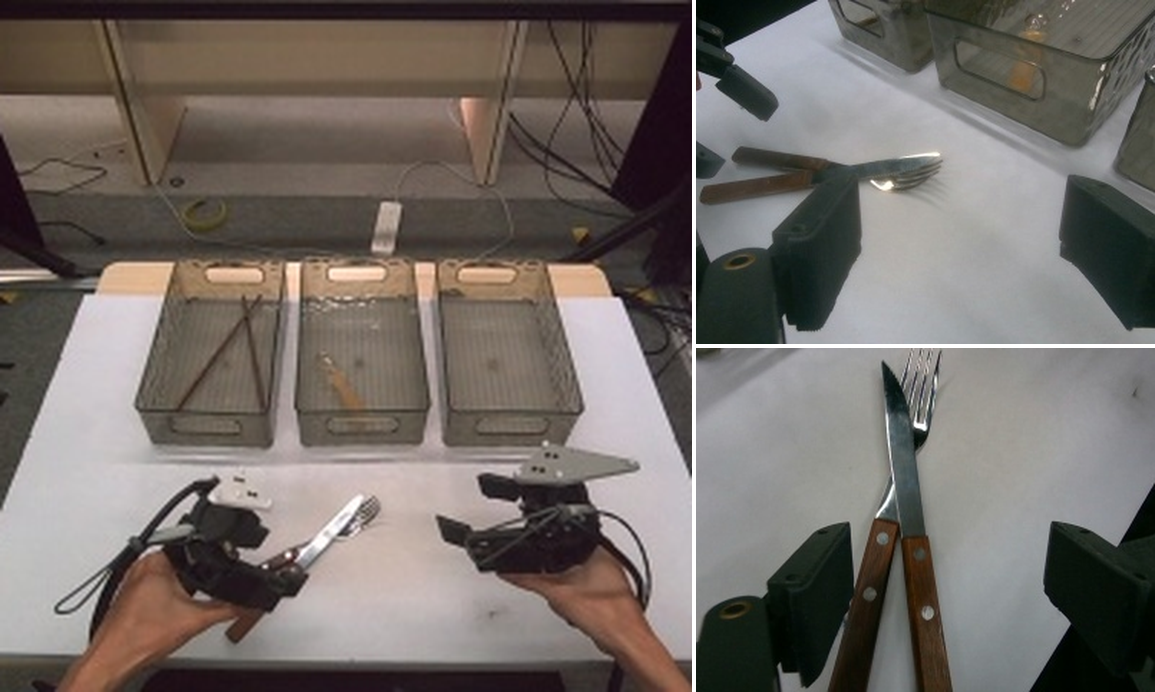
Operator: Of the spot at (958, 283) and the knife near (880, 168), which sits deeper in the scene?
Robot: the knife near (880, 168)
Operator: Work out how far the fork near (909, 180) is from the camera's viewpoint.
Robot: Maybe 9.5 inches.
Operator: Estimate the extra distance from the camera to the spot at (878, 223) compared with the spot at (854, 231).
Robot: About 5.2 inches further away.
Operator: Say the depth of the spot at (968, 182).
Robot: I'd say 9.1 inches.
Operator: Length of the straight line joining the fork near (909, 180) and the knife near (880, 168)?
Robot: About 1.0 inches apart.
